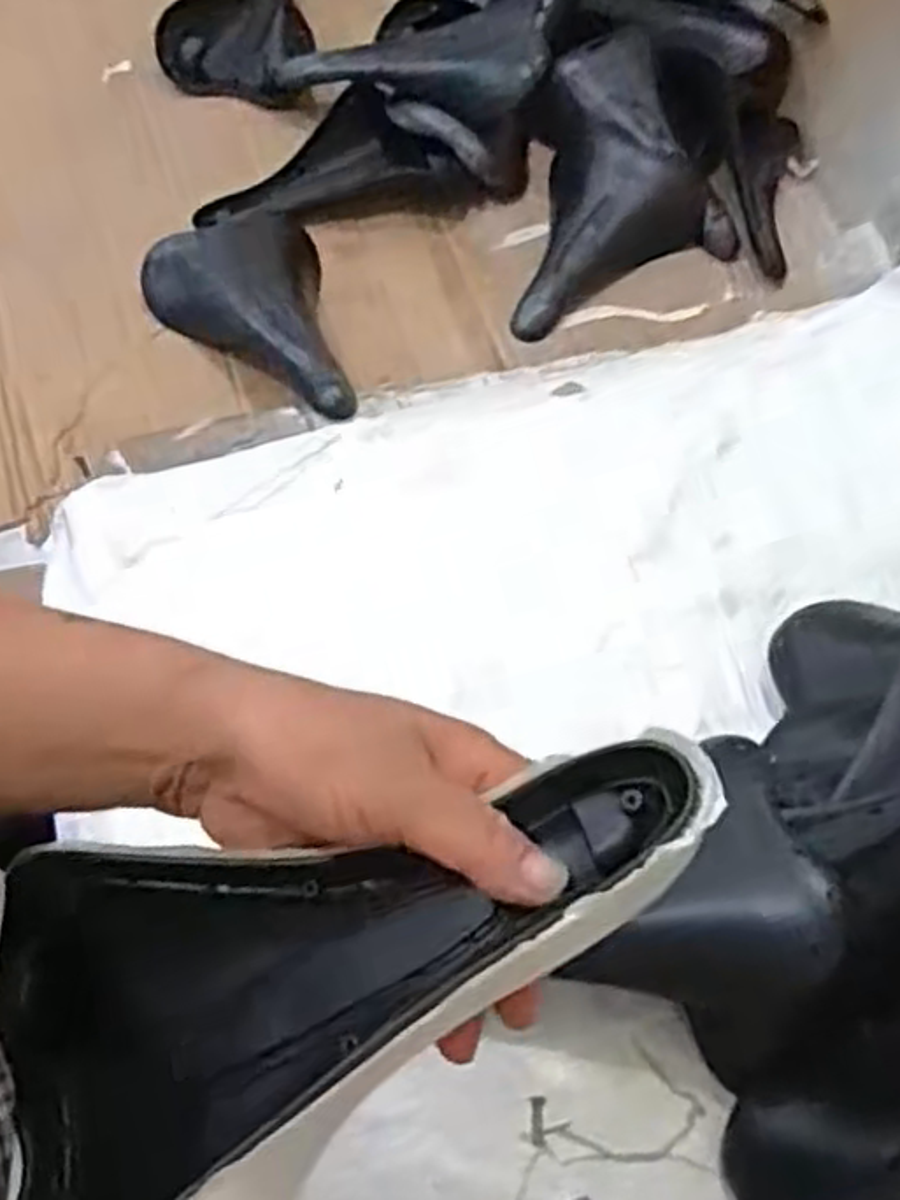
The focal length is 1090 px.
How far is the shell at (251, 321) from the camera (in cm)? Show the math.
Edges: (268, 214), (324, 417)
Actual size ≈ 17.6 cm
Apparent size = √((324 - 268)² + (417 - 214)²) = 211 px
Depth = focal length · actual size / apparent size = 1090 · 17.6 / 211 = 90.9 cm
